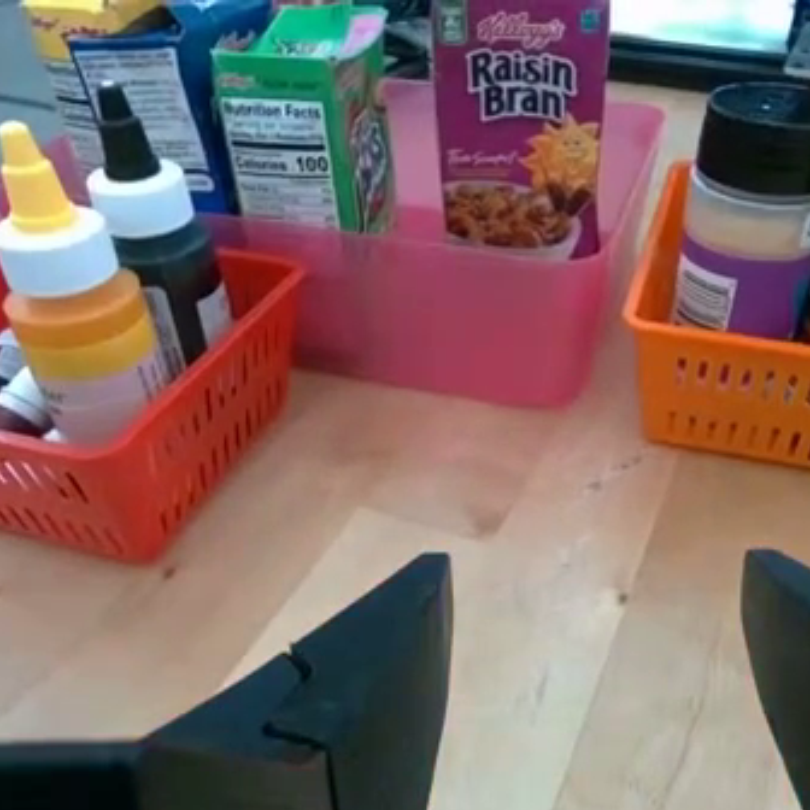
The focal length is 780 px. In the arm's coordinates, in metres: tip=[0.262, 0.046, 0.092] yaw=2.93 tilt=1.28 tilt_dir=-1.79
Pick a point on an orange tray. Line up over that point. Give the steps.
Orange tray: pixel (784, 401)
Where the gripper would land: below the image
Gap right in the image ≈ 0.079 m
Gap up in the image ≈ 0.141 m
Image right, in the arm's axes = (cos(yaw), sin(yaw)) = (cos(2.93), sin(2.93)) = (-0.978, 0.210)
Image up, in the arm's axes = (-sin(yaw), cos(yaw)) = (-0.210, -0.978)
Move = gap right * image right + gap up * image up = 0.079 * (-0.978, 0.210) + 0.141 * (-0.210, -0.978) = (-0.107, -0.121) m
Target = tip + move = (0.262, 0.046) + (-0.107, -0.121) = (0.155, -0.075) m
Length of the move = sqrt((-0.107)^2 + (-0.121)^2) = 0.162 m
Lined up to begin with (within 0.02 m)? 0.162 >= 0.02, so no
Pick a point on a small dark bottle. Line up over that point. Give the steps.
Small dark bottle: pixel (141, 196)
Where the gripper would land: below the image
Gap right in the image ≈ -0.122 m
Gap up in the image ≈ 0.149 m
Image right, in the arm's axes = (cos(yaw), sin(yaw)) = (cos(2.93), sin(2.93)) = (-0.978, 0.210)
Image up, in the arm's axes = (-sin(yaw), cos(yaw)) = (-0.210, -0.978)
Move = gap right * image right + gap up * image up = -0.122 * (-0.978, 0.210) + 0.149 * (-0.210, -0.978) = (0.088, -0.171) m
Target = tip + move = (0.262, 0.046) + (0.088, -0.171) = (0.350, -0.125) m
Length of the move = sqrt(0.088^2 + (-0.171)^2) = 0.192 m
Lined up to begin with (within 0.02 m)? 0.192 >= 0.02, so no
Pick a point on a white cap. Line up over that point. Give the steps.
White cap: pixel (56, 263)
Where the gripper would land: below the image
Gap right in the image ≈ -0.132 m
Gap up in the image ≈ 0.113 m
Image right, in the arm's axes = (cos(yaw), sin(yaw)) = (cos(2.93), sin(2.93)) = (-0.978, 0.210)
Image up, in the arm's axes = (-sin(yaw), cos(yaw)) = (-0.210, -0.978)
Move = gap right * image right + gap up * image up = -0.132 * (-0.978, 0.210) + 0.113 * (-0.210, -0.978) = (0.105, -0.138) m
Target = tip + move = (0.262, 0.046) + (0.105, -0.138) = (0.367, -0.092) m
Length of the move = sqrt(0.105^2 + (-0.138)^2) = 0.173 m
Lined up to begin with (within 0.02 m)? 0.173 >= 0.02, so no
